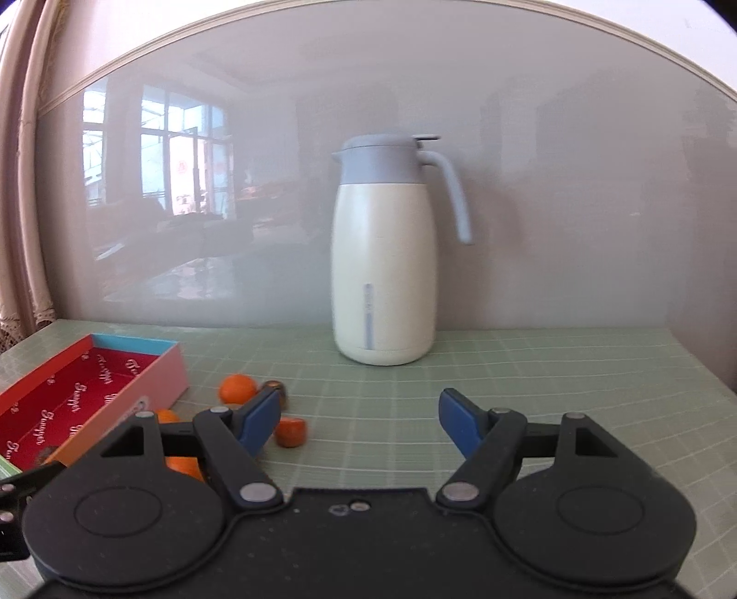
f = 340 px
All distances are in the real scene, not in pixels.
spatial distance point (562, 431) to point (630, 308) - 56.3 cm.
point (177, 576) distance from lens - 3.3 cm.
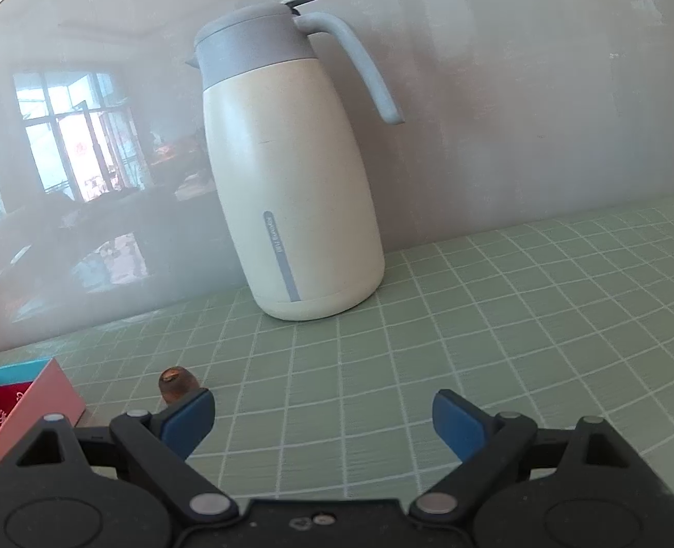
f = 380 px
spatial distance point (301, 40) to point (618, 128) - 39.3 cm.
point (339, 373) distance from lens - 25.2 cm.
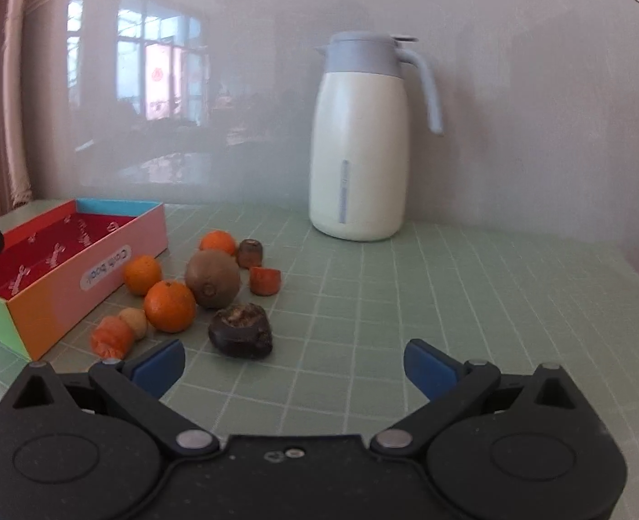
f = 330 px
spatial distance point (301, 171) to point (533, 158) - 38.4 cm.
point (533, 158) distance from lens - 45.2 cm.
